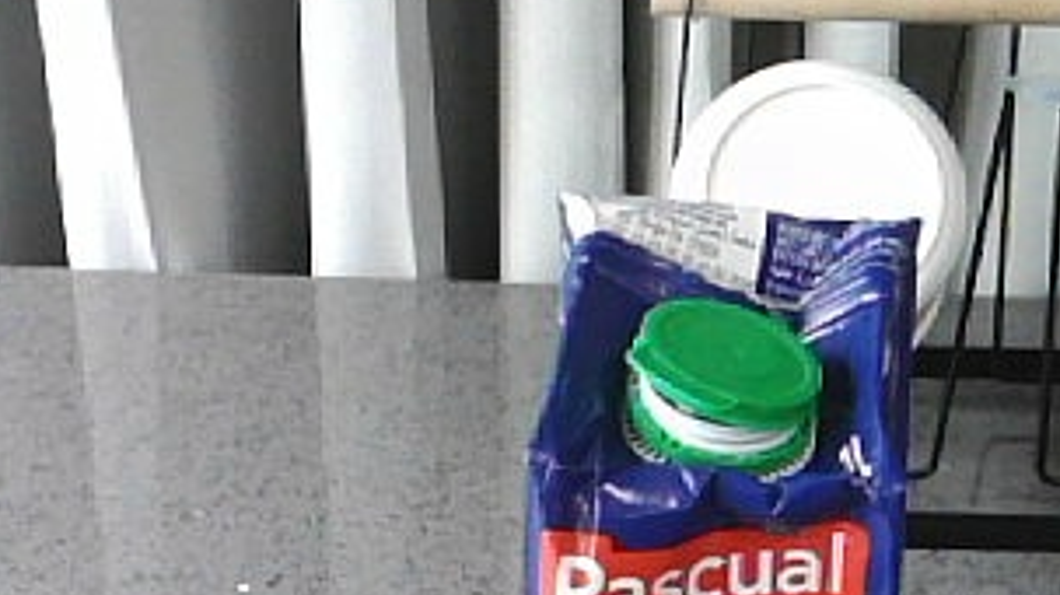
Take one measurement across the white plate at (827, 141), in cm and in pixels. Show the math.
Physical size ~ 8.3 cm
Opposite edges: (717, 99), (962, 241)
Apparent size = sqrt((962 - 717)**2 + (241 - 99)**2) = 283 px
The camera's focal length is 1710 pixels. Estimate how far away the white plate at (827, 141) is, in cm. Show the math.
Distance = focal length * physical size / apparent size = 1710 * 8.3 / 283 = 50.2 cm
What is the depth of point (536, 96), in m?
0.729
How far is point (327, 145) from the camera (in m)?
0.746
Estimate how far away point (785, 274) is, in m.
0.304
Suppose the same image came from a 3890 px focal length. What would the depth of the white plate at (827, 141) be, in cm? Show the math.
Distance = focal length * physical size / apparent size = 3890 * 8.3 / 283 = 114.1 cm
